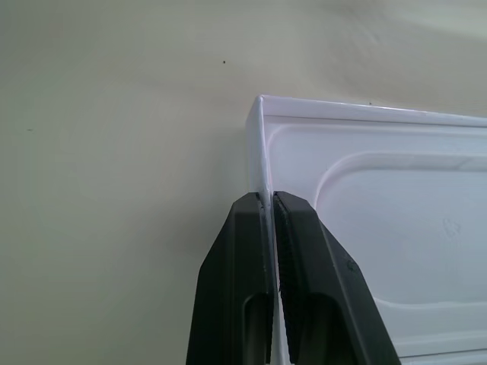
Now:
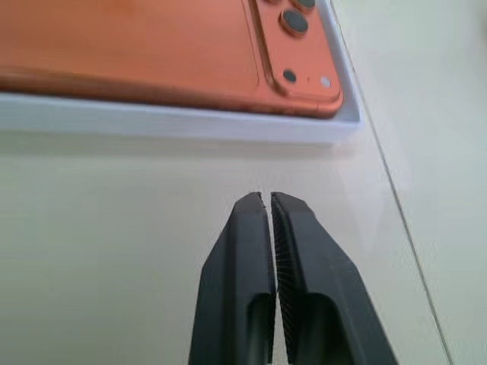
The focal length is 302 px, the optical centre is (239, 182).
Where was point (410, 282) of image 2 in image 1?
out of view
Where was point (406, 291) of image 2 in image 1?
out of view
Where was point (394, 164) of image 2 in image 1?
out of view
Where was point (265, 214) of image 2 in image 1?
on the gripper
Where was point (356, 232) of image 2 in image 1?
out of view
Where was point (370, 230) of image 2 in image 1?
out of view
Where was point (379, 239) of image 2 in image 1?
out of view
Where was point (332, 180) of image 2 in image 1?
out of view
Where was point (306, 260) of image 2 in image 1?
on the gripper
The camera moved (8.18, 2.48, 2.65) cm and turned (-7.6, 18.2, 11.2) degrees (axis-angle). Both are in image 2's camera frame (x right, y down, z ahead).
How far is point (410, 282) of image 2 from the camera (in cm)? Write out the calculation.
In image 1: out of view, so can't triangulate
Depth by eye ≈ 15.8 cm
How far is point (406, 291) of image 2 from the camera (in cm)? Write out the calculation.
In image 1: out of view, so can't triangulate
Depth by eye ≈ 15.5 cm
